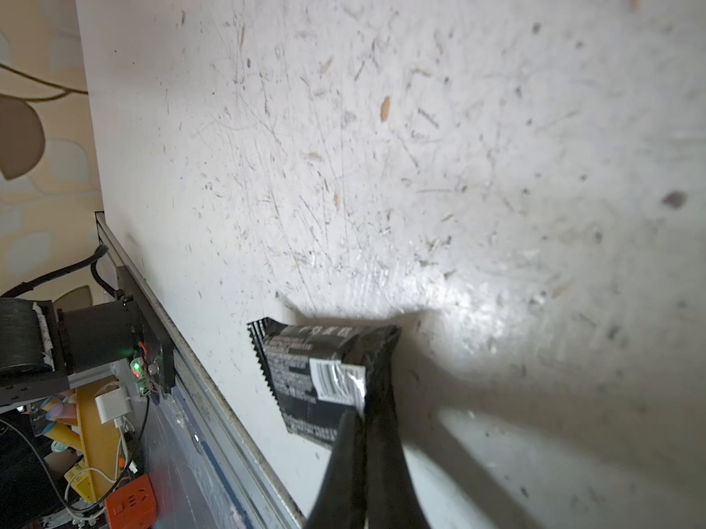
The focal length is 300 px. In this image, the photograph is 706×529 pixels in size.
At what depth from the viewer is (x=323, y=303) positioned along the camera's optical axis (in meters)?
0.12

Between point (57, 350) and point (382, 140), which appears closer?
point (382, 140)

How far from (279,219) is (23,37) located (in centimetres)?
60.0

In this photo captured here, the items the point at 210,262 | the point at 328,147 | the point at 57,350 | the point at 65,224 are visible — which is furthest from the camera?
the point at 65,224

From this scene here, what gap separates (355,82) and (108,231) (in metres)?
0.50

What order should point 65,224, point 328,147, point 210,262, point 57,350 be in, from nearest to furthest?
point 328,147, point 210,262, point 57,350, point 65,224

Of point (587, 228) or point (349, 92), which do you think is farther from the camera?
point (349, 92)

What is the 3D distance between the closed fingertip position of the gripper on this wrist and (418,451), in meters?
0.02

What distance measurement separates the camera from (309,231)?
0.12 metres

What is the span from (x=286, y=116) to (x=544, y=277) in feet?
0.35

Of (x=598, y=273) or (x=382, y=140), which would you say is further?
(x=382, y=140)

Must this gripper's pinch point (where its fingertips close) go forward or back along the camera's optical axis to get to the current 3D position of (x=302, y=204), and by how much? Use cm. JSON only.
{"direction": "forward", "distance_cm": 2.5}

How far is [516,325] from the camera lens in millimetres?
72

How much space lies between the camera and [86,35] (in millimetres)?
345

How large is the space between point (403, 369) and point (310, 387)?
0.107 ft

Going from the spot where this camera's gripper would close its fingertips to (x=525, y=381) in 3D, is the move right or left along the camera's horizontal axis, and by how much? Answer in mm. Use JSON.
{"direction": "right", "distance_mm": 40}

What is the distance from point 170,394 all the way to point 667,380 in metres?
0.38

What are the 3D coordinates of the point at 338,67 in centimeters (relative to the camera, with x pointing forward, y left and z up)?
(9.7, 0.5, 6.1)

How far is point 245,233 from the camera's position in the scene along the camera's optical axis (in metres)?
0.16

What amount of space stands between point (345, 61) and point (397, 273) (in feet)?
0.22

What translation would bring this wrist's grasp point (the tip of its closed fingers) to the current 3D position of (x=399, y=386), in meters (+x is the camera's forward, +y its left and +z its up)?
(0.007, -0.013, 0.010)

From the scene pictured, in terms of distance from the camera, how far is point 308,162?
0.376 ft

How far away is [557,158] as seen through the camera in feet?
0.20

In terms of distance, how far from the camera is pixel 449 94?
7.4 cm

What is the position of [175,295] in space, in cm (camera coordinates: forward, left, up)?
(26.0, 15.2, -2.5)

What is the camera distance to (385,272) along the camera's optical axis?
0.319 ft

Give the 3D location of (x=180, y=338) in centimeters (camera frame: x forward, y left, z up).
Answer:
(27.4, 15.6, -6.2)
